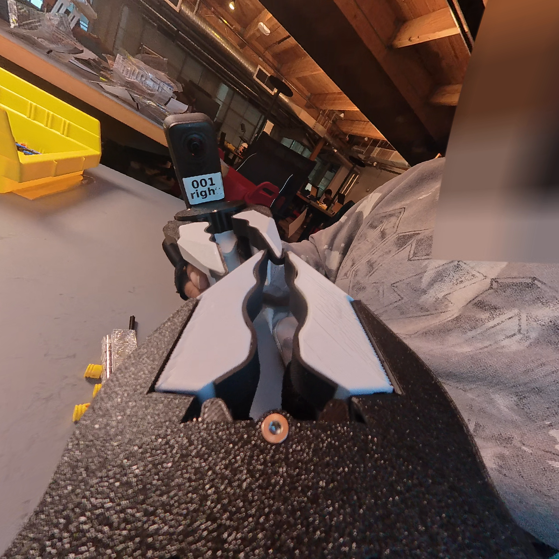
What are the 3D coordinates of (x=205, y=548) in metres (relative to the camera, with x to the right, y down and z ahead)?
(-0.012, 0.043, 0.037)

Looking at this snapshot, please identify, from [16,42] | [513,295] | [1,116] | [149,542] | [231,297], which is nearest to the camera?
[149,542]

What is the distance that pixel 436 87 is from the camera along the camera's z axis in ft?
12.52

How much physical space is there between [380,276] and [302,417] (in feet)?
0.58

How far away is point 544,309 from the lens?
6.43 inches

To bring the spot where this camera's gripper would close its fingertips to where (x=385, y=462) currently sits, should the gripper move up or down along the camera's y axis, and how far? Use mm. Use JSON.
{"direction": "down", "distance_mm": 51}

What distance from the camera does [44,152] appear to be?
41.9cm

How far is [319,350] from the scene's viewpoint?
0.07 metres

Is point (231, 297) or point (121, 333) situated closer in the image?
point (231, 297)

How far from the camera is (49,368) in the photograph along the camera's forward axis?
0.17 m

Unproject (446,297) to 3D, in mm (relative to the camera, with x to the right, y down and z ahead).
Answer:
(151, 16, 213)

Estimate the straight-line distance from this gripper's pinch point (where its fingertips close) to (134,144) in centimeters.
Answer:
63.0

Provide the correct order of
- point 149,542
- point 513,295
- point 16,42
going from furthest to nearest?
point 16,42 > point 513,295 > point 149,542

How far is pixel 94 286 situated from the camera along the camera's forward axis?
253 mm

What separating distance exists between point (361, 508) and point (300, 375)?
1.36 inches

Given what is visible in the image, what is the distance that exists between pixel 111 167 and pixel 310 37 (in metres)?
4.15

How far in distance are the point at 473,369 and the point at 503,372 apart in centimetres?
1.6

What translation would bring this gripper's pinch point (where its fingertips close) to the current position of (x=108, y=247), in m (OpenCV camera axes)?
(-0.233, -0.029, 0.166)

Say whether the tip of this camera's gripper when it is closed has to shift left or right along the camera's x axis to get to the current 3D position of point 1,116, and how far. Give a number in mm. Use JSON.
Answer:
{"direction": "left", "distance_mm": 288}

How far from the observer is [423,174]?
31.3cm

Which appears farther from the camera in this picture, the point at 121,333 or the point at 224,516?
the point at 121,333

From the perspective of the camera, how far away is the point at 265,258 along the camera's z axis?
0.13 m

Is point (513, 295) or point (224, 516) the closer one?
point (224, 516)

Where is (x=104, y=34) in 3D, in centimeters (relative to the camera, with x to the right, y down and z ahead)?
(-335.4, -469.4, 449.9)

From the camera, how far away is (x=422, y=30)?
2959 millimetres

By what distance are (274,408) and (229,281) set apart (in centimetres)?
19.8
